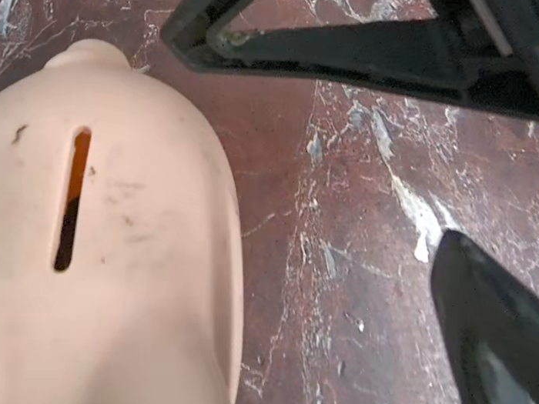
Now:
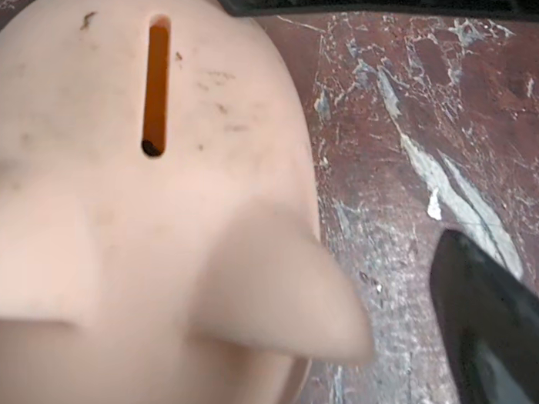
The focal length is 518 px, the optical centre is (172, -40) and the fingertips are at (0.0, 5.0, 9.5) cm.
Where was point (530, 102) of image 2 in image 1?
[531, 142]
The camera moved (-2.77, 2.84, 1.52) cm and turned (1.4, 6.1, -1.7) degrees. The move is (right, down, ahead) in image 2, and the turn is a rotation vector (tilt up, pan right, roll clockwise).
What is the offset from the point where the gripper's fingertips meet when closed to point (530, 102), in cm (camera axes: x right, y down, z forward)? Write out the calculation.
Same point in image 1: (531, 142)
Lens distortion: small
Corrected for the turn = (531, 142) rotated by (-1.4, -6.1, 1.7) degrees = (452, 153)
Shift in x = 452 - 530 = -78 px
Pixels from centre = 452 - 172 = 280 px
Depth = (focal length * move right - pixels from centre * move ahead) / shift = (518 * (-2.77) - 280 * 1.52) / (-78) = (-1434.86 - 425.6) / (-78) = -1860.46 / (-78) = 23.9 cm
Right of the camera: about 16.6 cm
Down from the camera: about 6.1 cm
From the fingertips = (right, down, depth) - fingertips = (16.6, 6.1, 23.9) - (0.0, 5.0, 9.5) = (16.6, 1.1, 14.4) cm
Between the fingers? no
